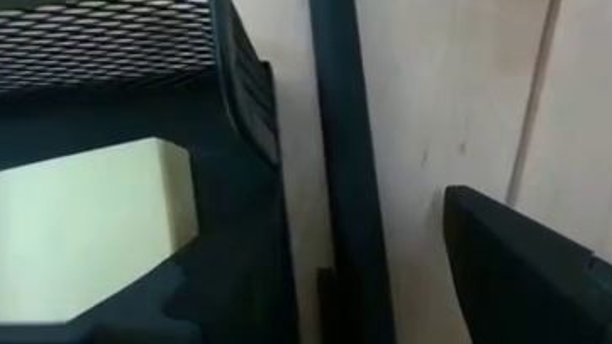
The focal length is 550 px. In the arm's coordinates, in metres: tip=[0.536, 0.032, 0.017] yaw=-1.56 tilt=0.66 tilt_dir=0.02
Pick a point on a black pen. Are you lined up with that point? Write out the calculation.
Black pen: at (341, 95)
Spot straight below the gripper: (365, 210)
Gap right in the image ~ -0.005 m
Gap up in the image ~ 0.022 m
Image right, in the arm's axes = (cos(yaw), sin(yaw)) = (cos(-1.56), sin(-1.56)) = (0.011, -1.000)
Image up, in the arm's axes = (-sin(yaw), cos(yaw)) = (1.000, 0.011)
Move = gap right * image right + gap up * image up = -0.005 * (0.011, -1.000) + 0.022 * (1.000, 0.011) = (0.022, 0.005) m
New position = tip + move = (0.536, 0.032) + (0.022, 0.005) = (0.558, 0.037) m
Length of the move = sqrt(0.022**2 + 0.005**2) = 0.023 m
Lined up (within 0.02 m)? 0.023 >= 0.02, so no
